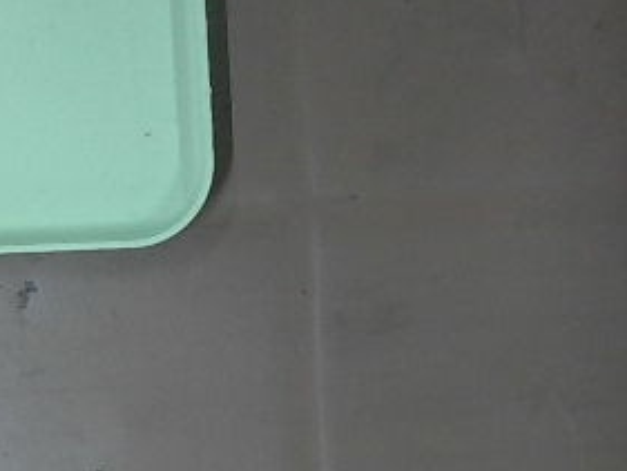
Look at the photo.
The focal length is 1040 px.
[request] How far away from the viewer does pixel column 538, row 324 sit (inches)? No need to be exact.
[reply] 17in
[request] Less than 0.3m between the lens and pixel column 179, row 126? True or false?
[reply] false
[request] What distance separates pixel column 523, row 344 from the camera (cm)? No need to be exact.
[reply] 44cm
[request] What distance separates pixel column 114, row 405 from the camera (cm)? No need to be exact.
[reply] 43cm
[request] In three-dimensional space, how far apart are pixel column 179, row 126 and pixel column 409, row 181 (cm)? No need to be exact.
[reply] 10cm
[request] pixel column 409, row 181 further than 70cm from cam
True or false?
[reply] false
